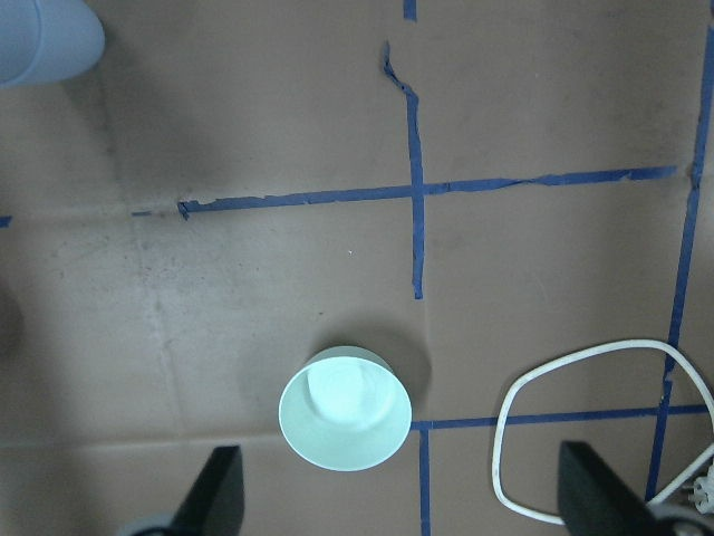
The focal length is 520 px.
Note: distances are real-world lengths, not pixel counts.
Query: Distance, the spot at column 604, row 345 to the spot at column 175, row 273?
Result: about 40.1 centimeters
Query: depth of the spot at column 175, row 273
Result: about 46.5 centimeters
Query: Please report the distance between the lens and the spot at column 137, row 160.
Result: about 43.3 centimeters
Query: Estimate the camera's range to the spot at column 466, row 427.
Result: about 51.5 centimeters
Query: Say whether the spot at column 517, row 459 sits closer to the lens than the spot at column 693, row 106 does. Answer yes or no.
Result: no
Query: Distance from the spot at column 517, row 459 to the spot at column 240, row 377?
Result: about 29.2 centimeters
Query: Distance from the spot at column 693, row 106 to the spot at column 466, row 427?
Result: about 34.8 centimeters
